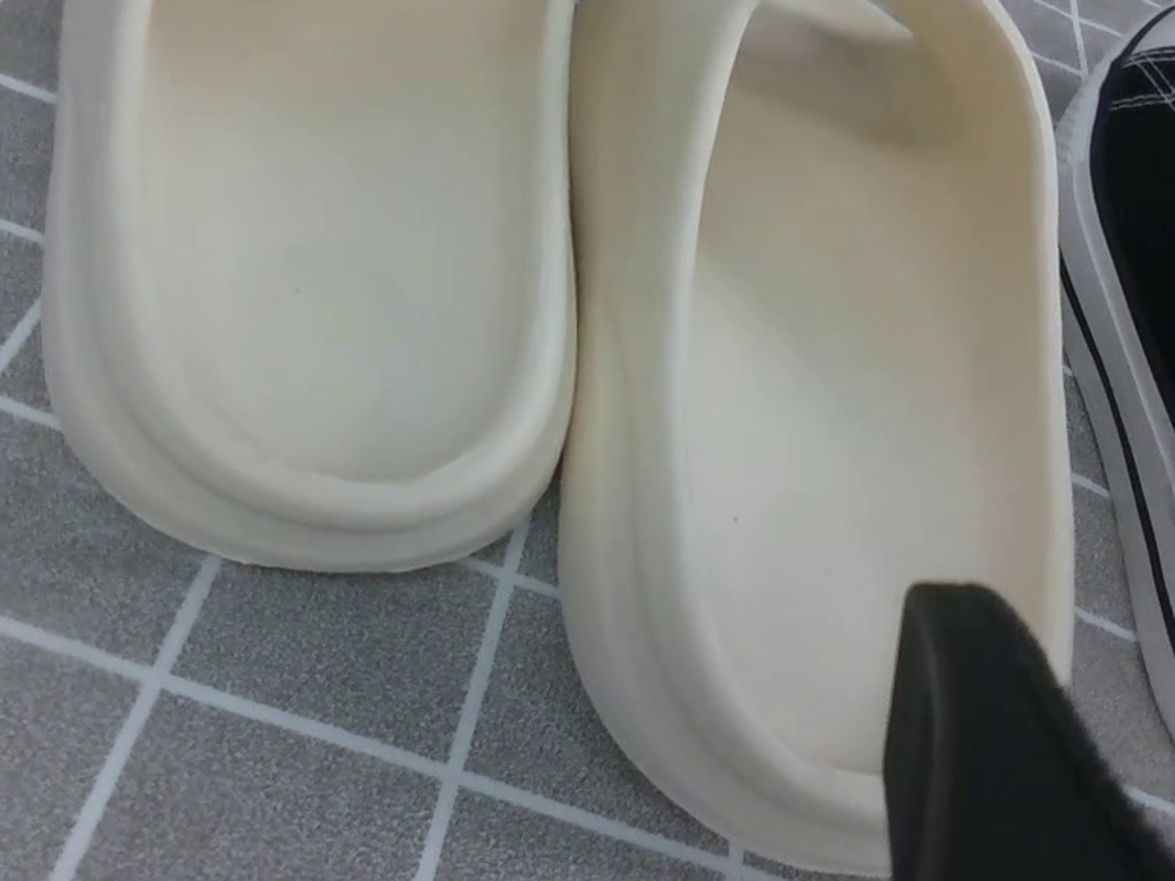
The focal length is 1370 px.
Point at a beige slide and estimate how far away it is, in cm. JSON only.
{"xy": [309, 346], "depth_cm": 24.6}
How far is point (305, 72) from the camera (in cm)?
29.7
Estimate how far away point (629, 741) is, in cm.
22.5
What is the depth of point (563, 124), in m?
0.28
